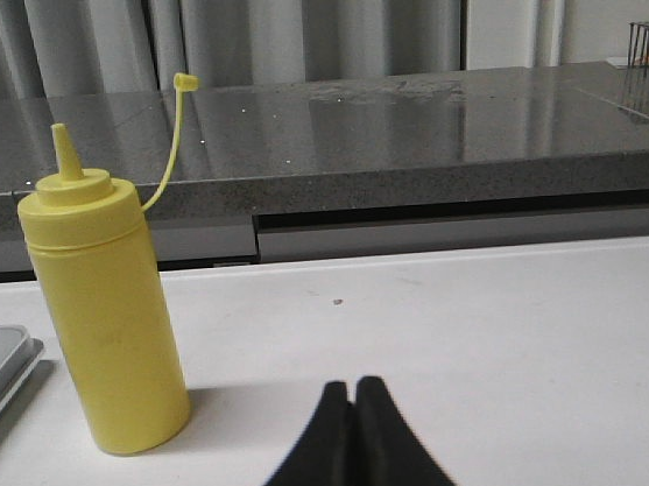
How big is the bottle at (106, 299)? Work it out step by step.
Actual span: about 20.1 cm
Edge pixels: (53, 126), (151, 447)
Span in the image = sqrt((151 - 53)^2 + (447 - 126)^2) = 336 px
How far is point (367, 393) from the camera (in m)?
0.105
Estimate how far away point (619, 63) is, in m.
1.053
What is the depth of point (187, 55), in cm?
110.7
